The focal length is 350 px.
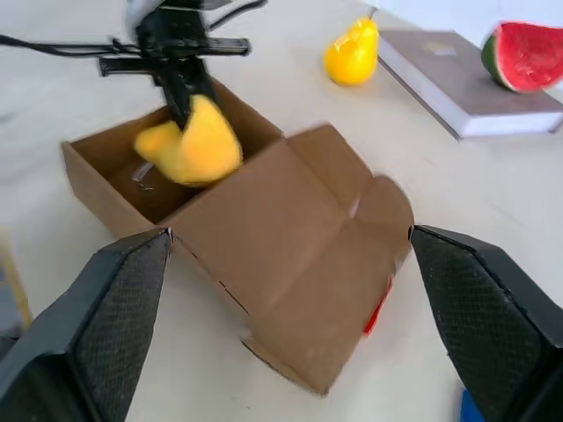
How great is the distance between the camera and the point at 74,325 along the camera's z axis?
0.186 ft

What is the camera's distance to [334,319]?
219 millimetres

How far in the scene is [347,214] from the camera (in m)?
0.280

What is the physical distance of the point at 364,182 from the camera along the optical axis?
0.287 m

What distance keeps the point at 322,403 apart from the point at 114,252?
0.583 feet

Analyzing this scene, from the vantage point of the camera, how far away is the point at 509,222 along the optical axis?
0.324m

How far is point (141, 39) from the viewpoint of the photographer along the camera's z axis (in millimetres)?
232

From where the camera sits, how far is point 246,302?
8.02 inches

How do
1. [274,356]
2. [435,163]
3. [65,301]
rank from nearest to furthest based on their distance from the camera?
[65,301] → [274,356] → [435,163]

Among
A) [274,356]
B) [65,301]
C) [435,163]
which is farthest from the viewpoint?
[435,163]

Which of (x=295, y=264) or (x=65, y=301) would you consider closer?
(x=65, y=301)

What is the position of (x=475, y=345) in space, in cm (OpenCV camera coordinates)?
(4.1, 2.8, 7.0)

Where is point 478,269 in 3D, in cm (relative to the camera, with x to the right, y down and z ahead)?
(4.1, 1.2, 6.9)

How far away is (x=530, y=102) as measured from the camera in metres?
0.446

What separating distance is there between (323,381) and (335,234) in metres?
0.107

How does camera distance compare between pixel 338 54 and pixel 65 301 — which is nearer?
pixel 65 301

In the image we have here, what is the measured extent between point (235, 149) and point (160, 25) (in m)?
0.093

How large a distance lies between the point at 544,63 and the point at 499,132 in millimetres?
120

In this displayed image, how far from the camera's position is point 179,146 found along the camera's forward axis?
0.745 ft

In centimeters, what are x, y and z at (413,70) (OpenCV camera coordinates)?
(19.5, -19.6, 48.4)

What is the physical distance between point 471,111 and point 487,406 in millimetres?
430

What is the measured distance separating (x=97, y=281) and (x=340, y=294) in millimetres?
189

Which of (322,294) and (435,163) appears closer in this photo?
(322,294)
